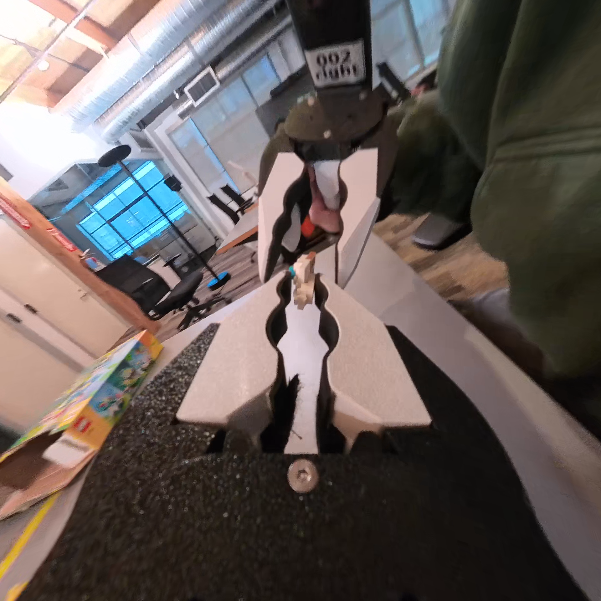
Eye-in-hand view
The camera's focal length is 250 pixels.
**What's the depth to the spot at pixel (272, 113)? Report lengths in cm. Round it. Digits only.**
471

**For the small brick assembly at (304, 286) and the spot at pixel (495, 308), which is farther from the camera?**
spot at pixel (495, 308)

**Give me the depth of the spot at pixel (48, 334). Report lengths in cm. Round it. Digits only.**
350

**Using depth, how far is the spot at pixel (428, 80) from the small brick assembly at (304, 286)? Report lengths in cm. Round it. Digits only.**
333

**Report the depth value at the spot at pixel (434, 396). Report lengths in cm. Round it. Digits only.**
7

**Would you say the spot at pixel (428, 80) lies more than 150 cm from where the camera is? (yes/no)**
yes

